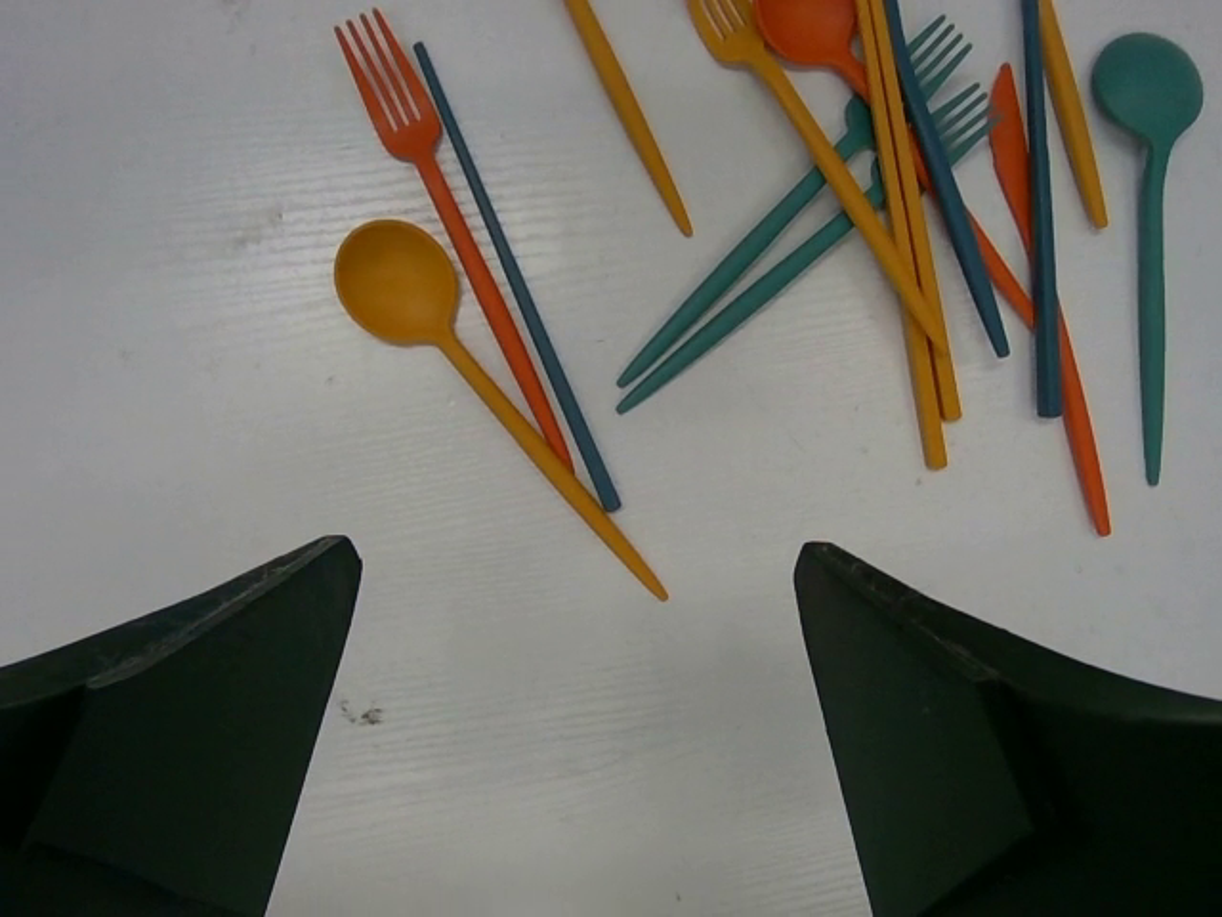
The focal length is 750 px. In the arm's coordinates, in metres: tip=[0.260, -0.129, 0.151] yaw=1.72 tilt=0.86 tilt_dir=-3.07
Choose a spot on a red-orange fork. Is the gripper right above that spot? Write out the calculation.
Red-orange fork: at (392, 86)
Spot straight below the gripper: (558, 506)
Gap right in the image ≈ -0.061 m
Gap up in the image ≈ 0.154 m
Image right, in the arm's axes = (cos(yaw), sin(yaw)) = (cos(1.72), sin(1.72)) = (-0.149, 0.989)
Image up, in the arm's axes = (-sin(yaw), cos(yaw)) = (-0.989, -0.149)
Move = gap right · image right + gap up · image up = -0.061 · (-0.149, 0.989) + 0.154 · (-0.989, -0.149) = (-0.143, -0.083) m
Goal = tip + move = (0.260, -0.129) + (-0.143, -0.083) = (0.117, -0.212) m
Distance to move = √((-0.143)² + (-0.083)²) = 0.165 m
Lined up (within 0.02 m)? 0.165 ≥ 0.02, so no
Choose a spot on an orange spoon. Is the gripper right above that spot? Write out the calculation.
Orange spoon: at (396, 283)
Spot straight below the gripper: (558, 506)
Gap right in the image ≈ -0.059 m
Gap up in the image ≈ 0.082 m
Image right, in the arm's axes = (cos(yaw), sin(yaw)) = (cos(1.72), sin(1.72)) = (-0.149, 0.989)
Image up, in the arm's axes = (-sin(yaw), cos(yaw)) = (-0.989, -0.149)
Move = gap right · image right + gap up · image up = -0.059 · (-0.149, 0.989) + 0.082 · (-0.989, -0.149) = (-0.072, -0.071) m
Goal = tip + move = (0.260, -0.129) + (-0.072, -0.071) = (0.188, -0.200) m
Distance to move = √((-0.072)² + (-0.071)²) = 0.101 m
Lined up (within 0.02 m)? 0.101 ≥ 0.02, so no
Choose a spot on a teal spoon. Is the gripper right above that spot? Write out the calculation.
Teal spoon: at (1146, 86)
Spot straight below the gripper: (558, 506)
Gap right in the image ≈ 0.224 m
Gap up in the image ≈ 0.162 m
Image right, in the arm's axes = (cos(yaw), sin(yaw)) = (cos(1.72), sin(1.72)) = (-0.149, 0.989)
Image up, in the arm's axes = (-sin(yaw), cos(yaw)) = (-0.989, -0.149)
Move = gap right · image right + gap up · image up = 0.224 · (-0.149, 0.989) + 0.162 · (-0.989, -0.149) = (-0.194, 0.197) m
Goal = tip + move = (0.260, -0.129) + (-0.194, 0.197) = (0.066, 0.068) m
Distance to move = √((-0.194)² + 0.197²) = 0.276 m
Lined up (within 0.02 m)? 0.276 ≥ 0.02, so no
